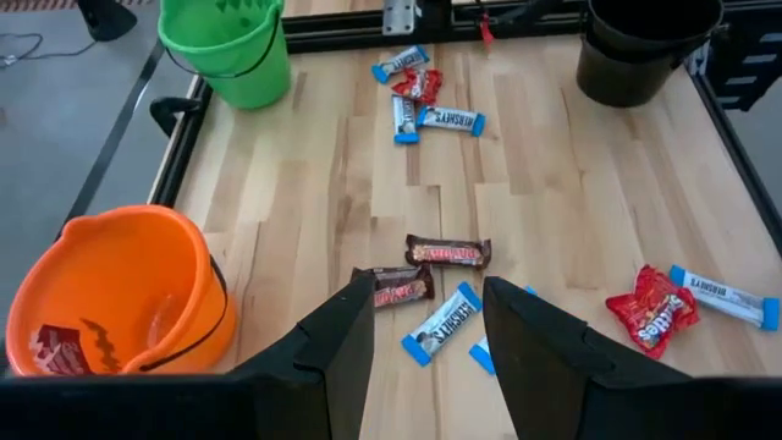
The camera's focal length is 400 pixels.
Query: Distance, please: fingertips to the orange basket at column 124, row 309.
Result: 43.6 cm.
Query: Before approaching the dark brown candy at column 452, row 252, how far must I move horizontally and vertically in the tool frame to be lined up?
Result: Right by 5.3 cm / down by 12.4 cm.
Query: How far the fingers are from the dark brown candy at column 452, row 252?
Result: 33.5 cm.
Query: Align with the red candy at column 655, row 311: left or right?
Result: Right.
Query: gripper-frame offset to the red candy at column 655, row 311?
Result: Right by 24.6 cm / down by 15.7 cm / forward by 23.8 cm.
